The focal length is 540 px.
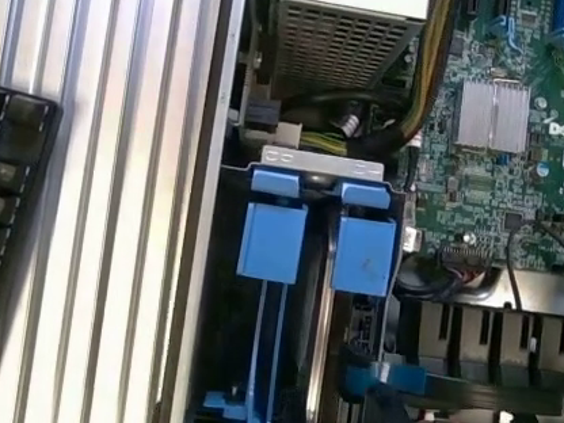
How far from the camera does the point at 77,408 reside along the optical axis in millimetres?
339

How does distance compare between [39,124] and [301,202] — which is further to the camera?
[39,124]

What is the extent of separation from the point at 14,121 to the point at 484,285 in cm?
30.3

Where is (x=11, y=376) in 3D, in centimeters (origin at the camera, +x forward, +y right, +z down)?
(33.6, -16.8, 10.2)

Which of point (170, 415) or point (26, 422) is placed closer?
point (170, 415)

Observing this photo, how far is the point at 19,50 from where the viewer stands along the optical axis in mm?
339

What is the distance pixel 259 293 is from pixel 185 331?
48mm

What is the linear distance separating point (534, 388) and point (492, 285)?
0.331ft

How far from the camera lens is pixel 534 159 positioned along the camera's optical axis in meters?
0.327

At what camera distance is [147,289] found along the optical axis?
341 mm

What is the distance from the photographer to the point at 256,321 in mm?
210

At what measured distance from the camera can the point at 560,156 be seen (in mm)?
332

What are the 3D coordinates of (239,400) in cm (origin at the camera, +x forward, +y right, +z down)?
(21.7, -1.7, 7.6)

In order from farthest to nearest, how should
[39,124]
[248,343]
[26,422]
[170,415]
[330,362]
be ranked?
[26,422] → [39,124] → [248,343] → [330,362] → [170,415]

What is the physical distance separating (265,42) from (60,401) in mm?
260

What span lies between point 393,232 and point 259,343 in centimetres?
7.4

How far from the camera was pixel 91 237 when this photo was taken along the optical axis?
34.0 centimetres

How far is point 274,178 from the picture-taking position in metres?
0.184

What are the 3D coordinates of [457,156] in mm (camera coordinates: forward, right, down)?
(326, 109, -34)

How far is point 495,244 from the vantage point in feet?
1.076

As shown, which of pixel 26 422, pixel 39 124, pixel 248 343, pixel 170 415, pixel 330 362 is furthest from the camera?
pixel 26 422

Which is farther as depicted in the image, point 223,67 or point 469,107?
point 469,107

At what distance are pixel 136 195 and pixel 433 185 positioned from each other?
18.7 cm
